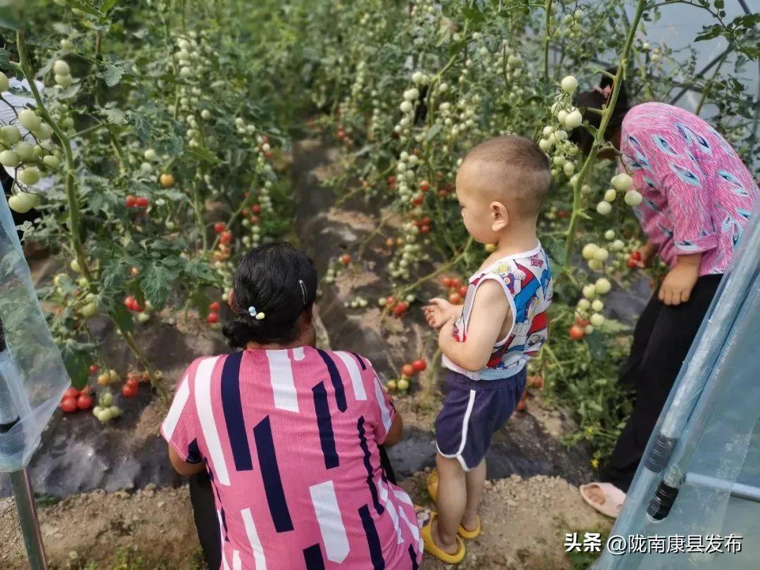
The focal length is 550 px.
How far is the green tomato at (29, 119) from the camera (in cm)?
139.4
